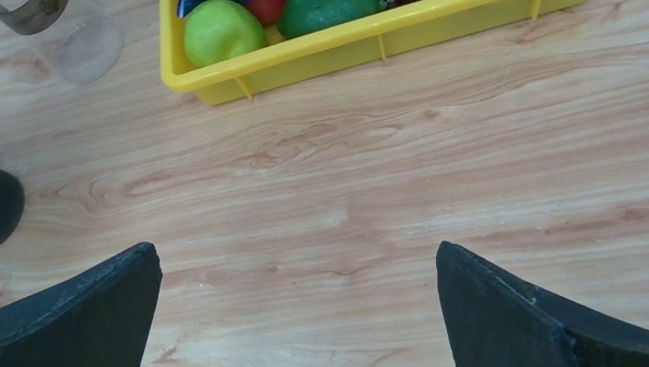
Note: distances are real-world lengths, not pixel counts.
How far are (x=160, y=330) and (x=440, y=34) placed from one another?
13.48 inches

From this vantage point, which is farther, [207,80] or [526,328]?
[207,80]

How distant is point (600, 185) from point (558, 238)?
0.051m

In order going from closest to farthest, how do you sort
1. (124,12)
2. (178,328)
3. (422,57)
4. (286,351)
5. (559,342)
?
(559,342), (286,351), (178,328), (422,57), (124,12)

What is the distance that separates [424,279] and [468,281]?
23.4 cm

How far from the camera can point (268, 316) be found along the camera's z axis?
364 mm

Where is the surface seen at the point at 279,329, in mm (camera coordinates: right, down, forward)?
(-36, 113, 358)

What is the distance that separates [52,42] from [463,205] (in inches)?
16.34

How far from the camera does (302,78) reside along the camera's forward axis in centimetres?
43.2

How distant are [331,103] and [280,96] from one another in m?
0.050

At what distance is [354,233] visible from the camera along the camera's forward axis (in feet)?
1.225

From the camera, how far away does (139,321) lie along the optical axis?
0.128 meters

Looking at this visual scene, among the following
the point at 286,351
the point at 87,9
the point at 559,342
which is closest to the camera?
the point at 559,342

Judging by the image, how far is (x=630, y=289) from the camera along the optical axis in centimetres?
31.8

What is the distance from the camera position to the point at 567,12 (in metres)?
0.404

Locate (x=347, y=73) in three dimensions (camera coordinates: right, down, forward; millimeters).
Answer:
(20, -99, 430)

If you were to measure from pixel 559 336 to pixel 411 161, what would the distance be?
0.310 meters

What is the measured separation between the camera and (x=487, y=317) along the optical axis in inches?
4.29

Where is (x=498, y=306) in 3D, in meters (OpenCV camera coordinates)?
(0.038, 0.027, 0.104)

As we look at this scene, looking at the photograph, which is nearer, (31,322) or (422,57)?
(31,322)

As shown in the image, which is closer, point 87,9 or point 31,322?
point 31,322

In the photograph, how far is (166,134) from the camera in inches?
17.75

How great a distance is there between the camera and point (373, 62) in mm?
428
